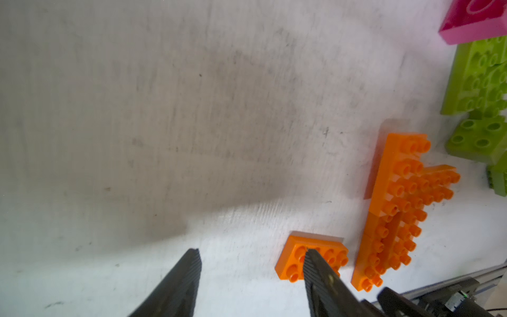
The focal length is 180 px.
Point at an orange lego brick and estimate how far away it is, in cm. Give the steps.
Location: (400, 169)
Opposite edges: (392, 215), (413, 134)
Apparent size = √((413 − 392)² + (215 − 134)²) = 84 px
True size ≈ 6.3 cm
Depth = focal length × true size / apparent size = 180 × 6.3 / 84 = 13.5 cm
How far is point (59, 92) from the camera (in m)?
0.07
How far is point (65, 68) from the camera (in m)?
0.07
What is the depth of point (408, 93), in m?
0.14
